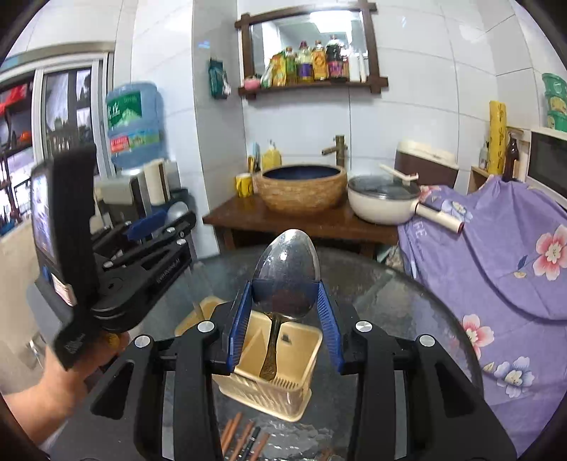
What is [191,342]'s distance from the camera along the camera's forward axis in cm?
6.3

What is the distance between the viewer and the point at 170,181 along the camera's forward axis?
2.953ft

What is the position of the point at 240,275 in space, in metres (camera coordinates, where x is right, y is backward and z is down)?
(-0.107, -0.535, 0.118)

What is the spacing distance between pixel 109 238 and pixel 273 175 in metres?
0.883

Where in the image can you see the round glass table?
(408, 319)

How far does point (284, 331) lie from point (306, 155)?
3.362 feet

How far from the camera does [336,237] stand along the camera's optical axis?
738 mm

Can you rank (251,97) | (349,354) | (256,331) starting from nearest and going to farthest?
(349,354)
(256,331)
(251,97)

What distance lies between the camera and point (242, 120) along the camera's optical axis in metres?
1.111

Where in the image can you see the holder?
(284, 387)

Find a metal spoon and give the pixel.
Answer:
(286, 270)

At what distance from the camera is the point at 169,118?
0.821m

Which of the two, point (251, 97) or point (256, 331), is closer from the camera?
point (256, 331)

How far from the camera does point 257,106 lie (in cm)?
106.3

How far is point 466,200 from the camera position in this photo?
63.1cm

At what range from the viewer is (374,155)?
984 mm

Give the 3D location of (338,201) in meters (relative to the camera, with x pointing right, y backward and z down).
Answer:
(0.226, -0.866, -0.111)

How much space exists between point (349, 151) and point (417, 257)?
64.5cm

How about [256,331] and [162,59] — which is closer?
[256,331]
